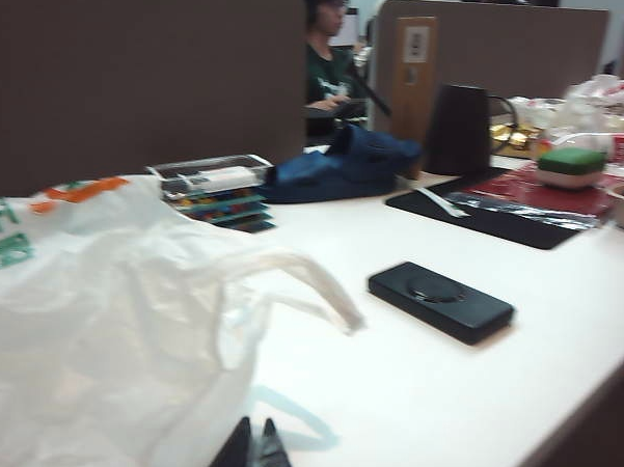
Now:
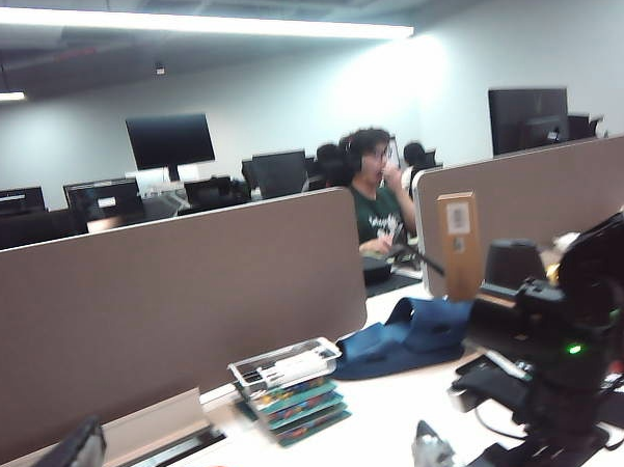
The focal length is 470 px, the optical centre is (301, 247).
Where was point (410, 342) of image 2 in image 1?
[345, 170]
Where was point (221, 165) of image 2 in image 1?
hidden
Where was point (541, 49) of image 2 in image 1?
out of view
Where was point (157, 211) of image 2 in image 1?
hidden
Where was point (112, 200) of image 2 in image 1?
hidden
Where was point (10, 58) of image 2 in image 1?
out of view
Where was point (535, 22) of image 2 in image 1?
out of view
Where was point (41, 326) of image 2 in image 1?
out of view
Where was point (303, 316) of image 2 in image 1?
[236, 136]
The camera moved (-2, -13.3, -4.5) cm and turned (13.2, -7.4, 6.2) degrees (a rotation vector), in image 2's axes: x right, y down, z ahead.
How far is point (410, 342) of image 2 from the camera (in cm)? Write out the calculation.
In image 1: (345, 170)
Lens distortion: small
Without the rotation = (345, 170) rotated by (-13.2, 7.4, -6.2) degrees = (404, 271)
Disparity in y = 271 - 342 = -71 px
Pixels from centre = 271 - 247 = 24 px
Depth = (focal length * move down - pixels from centre * move ahead) / disparity = (470 * (-13.3) - 24 * (-4.5)) / (-71) = (-6251 - (-108)) / (-71) = -6143 / (-71) = 86.5 cm
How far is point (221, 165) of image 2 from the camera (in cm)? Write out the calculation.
In image 1: hidden, so can't triangulate
Depth by eye ≈ 543.7 cm
